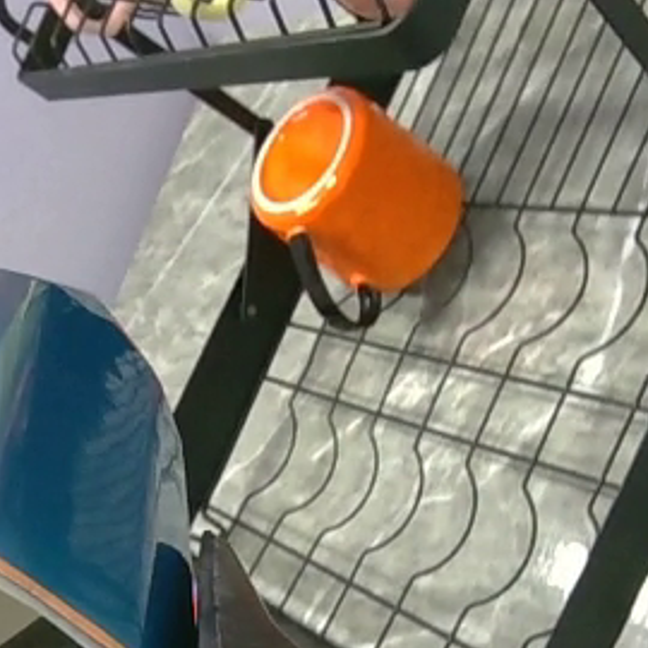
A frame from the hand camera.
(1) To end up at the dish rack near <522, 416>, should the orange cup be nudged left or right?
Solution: right
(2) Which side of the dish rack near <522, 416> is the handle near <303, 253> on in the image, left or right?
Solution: left
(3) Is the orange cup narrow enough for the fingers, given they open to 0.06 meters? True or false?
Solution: false
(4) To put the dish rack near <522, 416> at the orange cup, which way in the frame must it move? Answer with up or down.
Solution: up
